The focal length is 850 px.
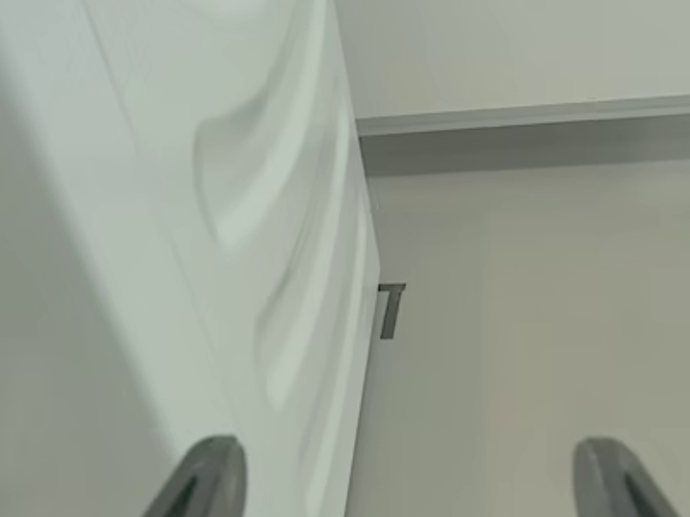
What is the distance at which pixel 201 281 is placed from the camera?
32.9 centimetres

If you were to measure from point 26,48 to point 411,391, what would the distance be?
1.585 feet

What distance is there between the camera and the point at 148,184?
0.961ft

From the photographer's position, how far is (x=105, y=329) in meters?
0.274

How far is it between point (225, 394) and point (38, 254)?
106 mm

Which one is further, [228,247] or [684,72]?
[684,72]

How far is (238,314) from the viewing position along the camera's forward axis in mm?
365

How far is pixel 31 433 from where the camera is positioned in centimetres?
30.2

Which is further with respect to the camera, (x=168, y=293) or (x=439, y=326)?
(x=439, y=326)

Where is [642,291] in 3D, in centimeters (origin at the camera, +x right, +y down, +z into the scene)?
(25.7, 2.8, 72.9)

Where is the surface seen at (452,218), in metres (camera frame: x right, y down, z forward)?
(0.110, -0.039, 0.890)

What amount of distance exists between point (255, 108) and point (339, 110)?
24.4 cm

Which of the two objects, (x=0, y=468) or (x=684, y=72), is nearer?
(x=0, y=468)

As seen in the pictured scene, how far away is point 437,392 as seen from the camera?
66.0 centimetres

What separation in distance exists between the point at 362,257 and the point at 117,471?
417 mm

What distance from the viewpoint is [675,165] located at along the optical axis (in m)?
0.907

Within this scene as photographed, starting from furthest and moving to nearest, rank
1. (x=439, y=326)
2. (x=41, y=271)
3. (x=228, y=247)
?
(x=439, y=326) → (x=228, y=247) → (x=41, y=271)

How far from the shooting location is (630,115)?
0.852 metres

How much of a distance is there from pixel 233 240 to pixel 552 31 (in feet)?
1.797

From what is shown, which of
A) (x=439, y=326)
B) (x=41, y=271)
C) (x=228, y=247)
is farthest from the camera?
(x=439, y=326)

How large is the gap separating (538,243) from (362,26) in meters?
0.261

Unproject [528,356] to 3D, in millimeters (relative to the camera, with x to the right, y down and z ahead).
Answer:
(148, 79, 680)

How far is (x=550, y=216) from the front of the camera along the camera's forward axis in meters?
0.861
